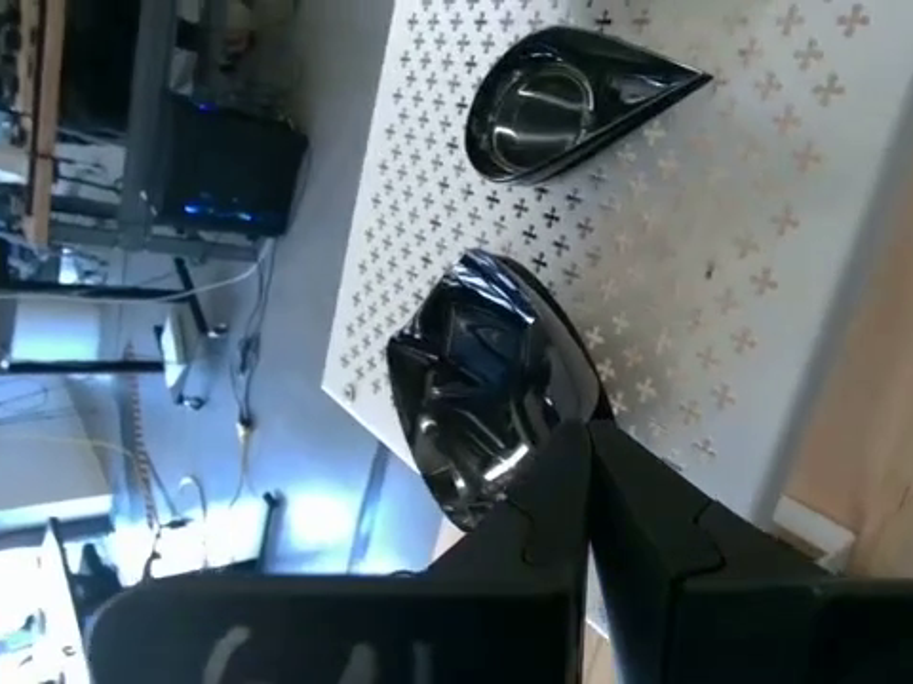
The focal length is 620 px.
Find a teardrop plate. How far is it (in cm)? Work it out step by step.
Position in the image: (563, 105)
Opposite edges: (469, 154), (638, 45)
Span in the image = √((638 − 469)² + (154 − 45)²) = 201 px
Real span ≈ 6.5 cm
Distance = focal length × real span ÷ span in the image = 620 × 6.5 ÷ 201 = 20.0 cm
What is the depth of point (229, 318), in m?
3.069
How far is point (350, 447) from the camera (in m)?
2.242
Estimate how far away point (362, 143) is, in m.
2.188
